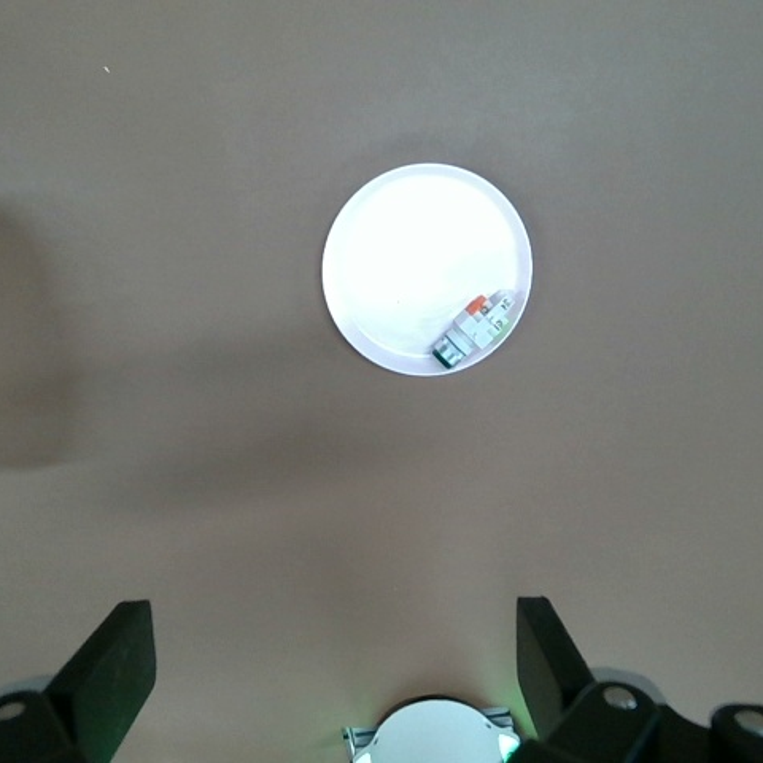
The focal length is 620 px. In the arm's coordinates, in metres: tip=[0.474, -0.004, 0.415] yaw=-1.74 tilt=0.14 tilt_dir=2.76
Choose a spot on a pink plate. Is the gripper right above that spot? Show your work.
Pink plate: at (404, 255)
Going straight down, the gripper lands at: (372, 337)
Error right in the picture: about 0.030 m
Error up in the picture: about 0.074 m
Picture right, in the arm's axes = (cos(yaw), sin(yaw)) = (cos(-1.74), sin(-1.74)) = (-0.168, -0.986)
Picture up, in the arm's axes = (-sin(yaw), cos(yaw)) = (0.986, -0.168)
Move = error right * picture right + error up * picture up = 0.030 * (-0.168, -0.986) + 0.074 * (0.986, -0.168) = (0.068, -0.042) m
Goal = tip + move = (0.474, -0.004) + (0.068, -0.042) = (0.542, -0.046) m
Distance to move = sqrt(0.068^2 + (-0.042)^2) = 0.080 m
Lined up (within 0.02 m)? 0.080 >= 0.02, so no
